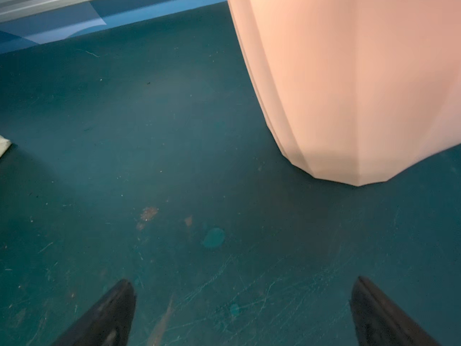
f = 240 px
Question: What's the remaining forward stroke to the beige faceted flowerpot @ (376, 67)? Report lengths in cm. Roughly is fine. Digits only.
Answer: 4

Question: Please check if the fingers are aligned to the beige faceted flowerpot @ (376, 67) within 4 cm. (Y/N)
Answer: N

